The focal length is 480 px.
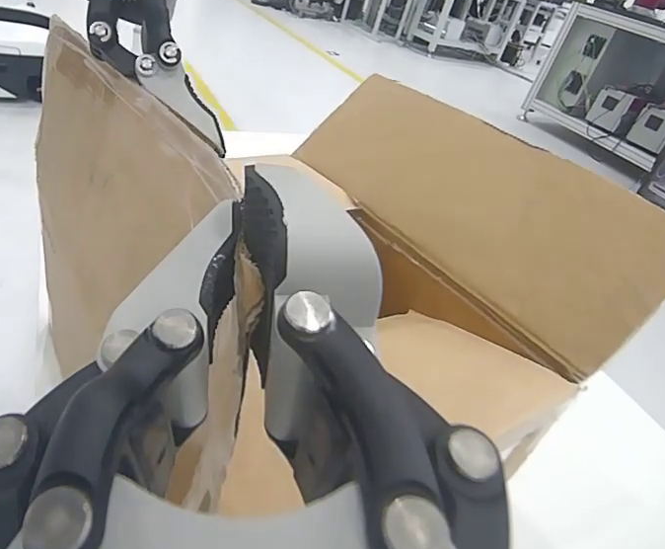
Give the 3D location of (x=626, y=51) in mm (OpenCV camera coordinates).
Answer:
(1974, -1482, 3289)

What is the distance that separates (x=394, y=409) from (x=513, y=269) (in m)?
0.294

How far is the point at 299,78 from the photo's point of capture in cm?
316.2

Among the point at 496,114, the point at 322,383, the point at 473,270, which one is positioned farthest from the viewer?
the point at 496,114

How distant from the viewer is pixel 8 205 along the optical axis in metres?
1.345

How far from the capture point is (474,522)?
7.2cm

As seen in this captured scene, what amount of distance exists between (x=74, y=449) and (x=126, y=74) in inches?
6.93

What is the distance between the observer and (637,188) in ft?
9.021

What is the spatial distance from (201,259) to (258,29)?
4577mm

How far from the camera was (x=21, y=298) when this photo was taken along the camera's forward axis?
111.6cm

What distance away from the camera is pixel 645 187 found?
272.2 cm

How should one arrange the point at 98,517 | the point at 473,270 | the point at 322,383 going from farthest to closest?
the point at 473,270, the point at 322,383, the point at 98,517

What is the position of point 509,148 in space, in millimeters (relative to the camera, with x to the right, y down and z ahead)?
(135, -97, 385)

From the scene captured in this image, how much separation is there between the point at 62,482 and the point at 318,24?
18.095 feet

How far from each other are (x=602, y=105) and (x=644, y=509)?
3.415 meters

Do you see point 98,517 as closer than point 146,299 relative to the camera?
Yes

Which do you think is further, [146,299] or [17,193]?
[17,193]

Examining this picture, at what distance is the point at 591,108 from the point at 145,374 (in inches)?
150.97

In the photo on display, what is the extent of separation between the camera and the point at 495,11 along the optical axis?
5157mm

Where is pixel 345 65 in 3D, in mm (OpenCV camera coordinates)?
(94, -1670, 3738)

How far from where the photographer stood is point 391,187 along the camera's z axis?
1.346ft

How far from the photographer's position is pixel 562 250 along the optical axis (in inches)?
13.44

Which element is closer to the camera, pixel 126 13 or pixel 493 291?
pixel 126 13
